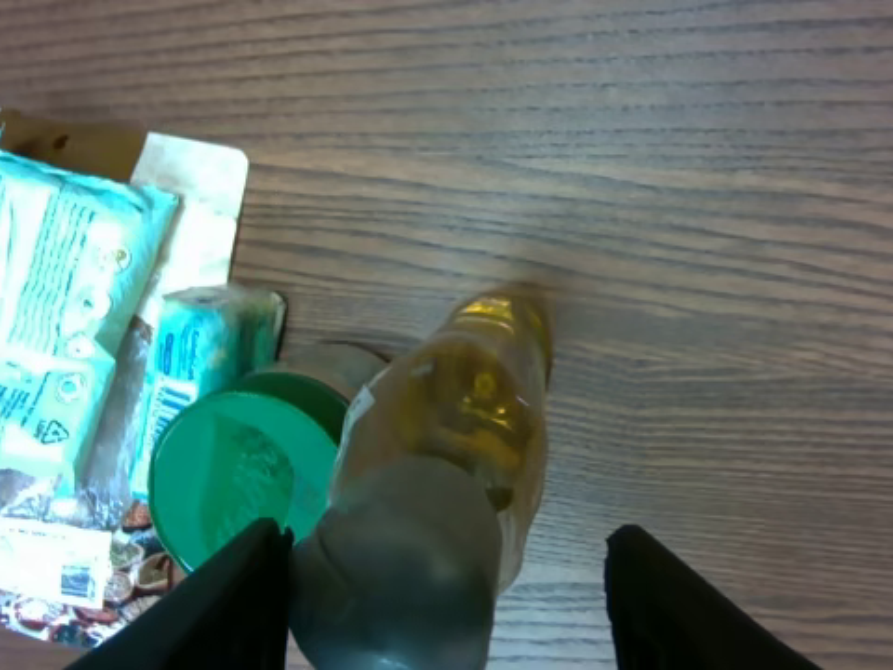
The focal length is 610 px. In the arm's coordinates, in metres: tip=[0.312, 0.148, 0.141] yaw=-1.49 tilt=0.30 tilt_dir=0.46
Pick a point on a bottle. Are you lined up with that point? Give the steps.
Bottle: at (406, 561)
Where the gripper would land: (460, 554)
Offset right in the picture ≈ -0.005 m
Offset up in the picture ≈ 0.006 m
Picture right, in the arm's axes = (cos(yaw), sin(yaw)) = (cos(-1.49), sin(-1.49)) = (0.081, -0.997)
Picture up, in the arm's axes = (-sin(yaw), cos(yaw)) = (0.997, 0.081)
Move = offset right × picture right + offset up × picture up = -0.005 × (0.081, -0.997) + 0.006 × (0.997, 0.081) = (0.006, 0.005) m
New position = tip + move = (0.312, 0.148) + (0.006, 0.005) = (0.318, 0.153) m
Length of the move = √(0.006² + 0.005²) = 0.008 m
Lined up (within 0.02 m)? 0.008 < 0.02, so yes
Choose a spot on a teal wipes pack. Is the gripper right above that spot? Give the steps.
Teal wipes pack: at (34, 257)
Where the gripper would land: (460, 554)
Offset right in the picture ≈ -0.174 m
Offset up in the picture ≈ 0.042 m
Picture right, in the arm's axes = (cos(yaw), sin(yaw)) = (cos(-1.49), sin(-1.49)) = (0.081, -0.997)
Picture up, in the arm's axes = (-sin(yaw), cos(yaw)) = (0.997, 0.081)
Move = offset right × picture right + offset up × picture up = -0.174 × (0.081, -0.997) + 0.042 × (0.997, 0.081) = (0.028, 0.177) m
New position = tip + move = (0.312, 0.148) + (0.028, 0.177) = (0.340, 0.325) m
Length of the move = √(0.028² + 0.177²) = 0.179 m
Lined up (within 0.02 m)? 0.179 ≥ 0.02, so no
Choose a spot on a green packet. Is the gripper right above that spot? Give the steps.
Green packet: at (216, 337)
Where the gripper would land: (460, 554)
Offset right in the picture ≈ -0.096 m
Offset up in the picture ≈ 0.016 m
Picture right, in the arm's axes = (cos(yaw), sin(yaw)) = (cos(-1.49), sin(-1.49)) = (0.081, -0.997)
Picture up, in the arm's axes = (-sin(yaw), cos(yaw)) = (0.997, 0.081)
Move = offset right × picture right + offset up × picture up = -0.096 × (0.081, -0.997) + 0.016 × (0.997, 0.081) = (0.008, 0.097) m
New position = tip + move = (0.312, 0.148) + (0.008, 0.097) = (0.320, 0.245) m
Length of the move = √(0.008² + 0.097²) = 0.097 m
Lined up (within 0.02 m)? 0.097 ≥ 0.02, so no
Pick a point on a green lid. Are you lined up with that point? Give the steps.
Green lid: at (240, 468)
Where the gripper would land: (460, 554)
Offset right in the picture ≈ -0.072 m
Offset up in the picture ≈ -0.016 m, after correcting for the viewing angle (in raw pixels, the point is above the landing spot)
Picture right, in the arm's axes = (cos(yaw), sin(yaw)) = (cos(-1.49), sin(-1.49)) = (0.081, -0.997)
Picture up, in the arm's axes = (-sin(yaw), cos(yaw)) = (0.997, 0.081)
Move = offset right × picture right + offset up × picture up = -0.072 × (0.081, -0.997) + (-0.016) × (0.997, 0.081) = (-0.022, 0.070) m
New position = tip + move = (0.312, 0.148) + (-0.022, 0.070) = (0.290, 0.218) m
Length of the move = √((-0.022)² + 0.070²) = 0.073 m
Lined up (within 0.02 m)? 0.073 ≥ 0.02, so no
